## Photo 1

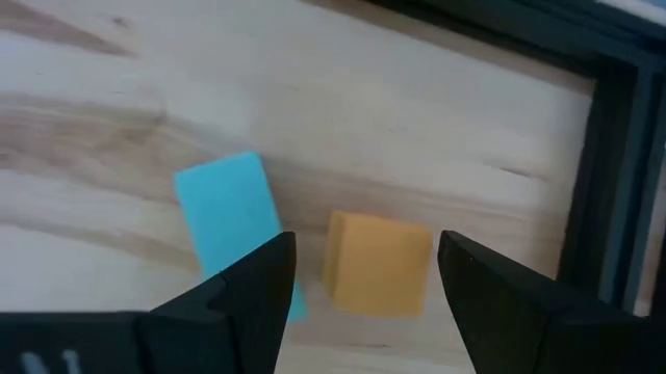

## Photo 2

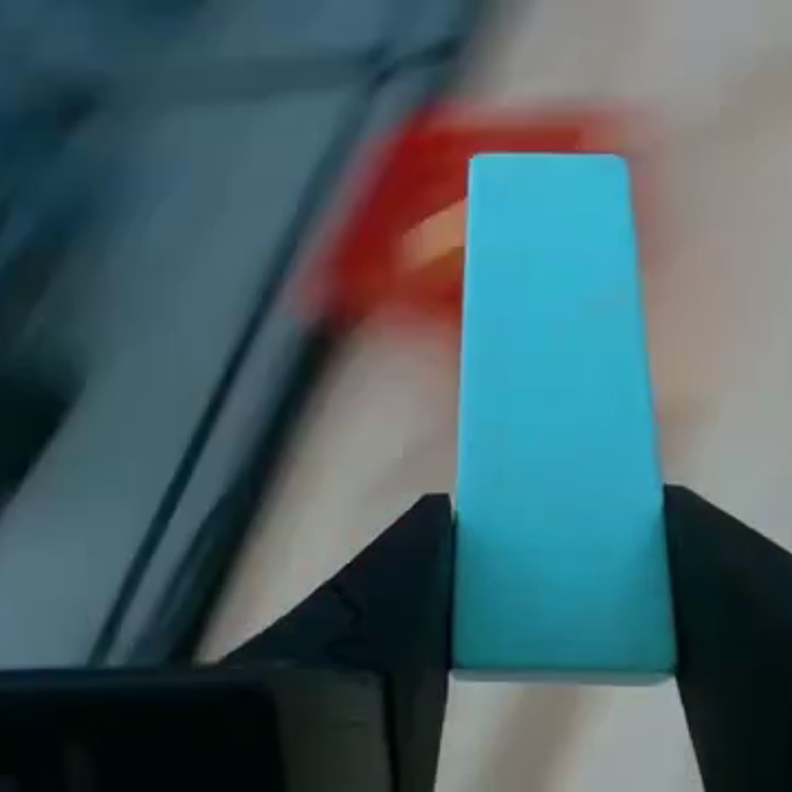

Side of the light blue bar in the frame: right.
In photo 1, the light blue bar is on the left.
